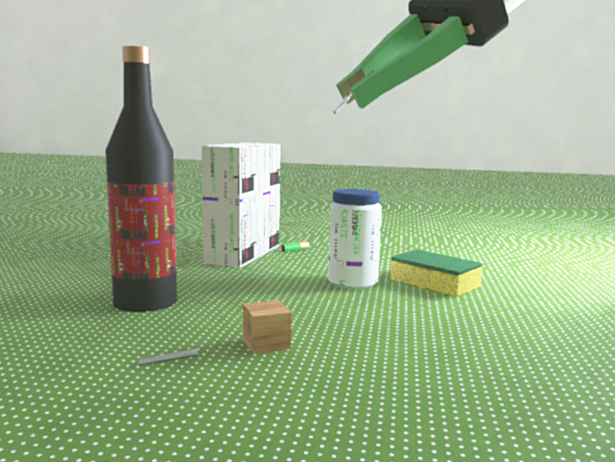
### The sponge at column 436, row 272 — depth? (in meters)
0.723 m.

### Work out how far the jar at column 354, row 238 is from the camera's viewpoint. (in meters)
0.713 m.

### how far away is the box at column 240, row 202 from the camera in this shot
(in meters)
0.809 m.

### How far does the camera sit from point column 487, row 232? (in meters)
1.155 m.

